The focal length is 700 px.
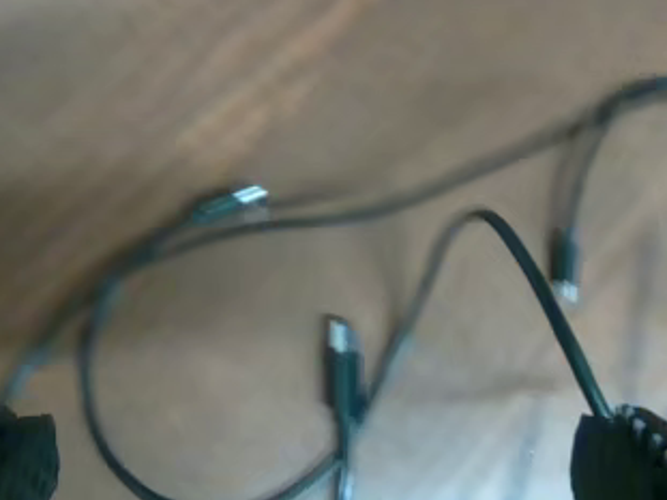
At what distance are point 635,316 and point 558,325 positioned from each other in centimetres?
3.9

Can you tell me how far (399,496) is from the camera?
30.9cm

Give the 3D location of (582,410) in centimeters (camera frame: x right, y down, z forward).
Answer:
(11.4, 7.3, 32.7)

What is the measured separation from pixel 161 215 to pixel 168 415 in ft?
0.30

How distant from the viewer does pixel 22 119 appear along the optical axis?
337 mm

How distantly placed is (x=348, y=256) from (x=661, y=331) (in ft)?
0.51

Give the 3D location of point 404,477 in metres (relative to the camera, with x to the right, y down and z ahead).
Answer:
(0.031, 0.099, 0.311)

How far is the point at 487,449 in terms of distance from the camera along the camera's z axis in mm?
318

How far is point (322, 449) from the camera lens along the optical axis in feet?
1.02

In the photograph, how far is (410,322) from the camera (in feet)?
1.08

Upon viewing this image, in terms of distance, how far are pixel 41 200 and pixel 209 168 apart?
0.265 ft

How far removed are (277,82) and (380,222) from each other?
91 millimetres

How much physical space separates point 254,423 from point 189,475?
34 millimetres

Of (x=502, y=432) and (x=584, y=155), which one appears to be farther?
(x=584, y=155)

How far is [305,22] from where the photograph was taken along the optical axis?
0.37 m

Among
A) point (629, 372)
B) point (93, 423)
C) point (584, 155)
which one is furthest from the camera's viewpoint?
point (584, 155)

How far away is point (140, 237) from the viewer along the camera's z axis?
1.076ft

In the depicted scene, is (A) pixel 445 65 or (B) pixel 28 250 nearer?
(B) pixel 28 250

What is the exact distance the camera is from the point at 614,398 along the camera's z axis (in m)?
0.33

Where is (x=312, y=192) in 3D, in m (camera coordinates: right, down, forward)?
(-0.011, -0.029, 0.342)

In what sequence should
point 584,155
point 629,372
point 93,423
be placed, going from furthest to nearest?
point 584,155, point 629,372, point 93,423

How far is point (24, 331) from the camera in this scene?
0.31 meters

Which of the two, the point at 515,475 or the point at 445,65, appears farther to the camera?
the point at 445,65
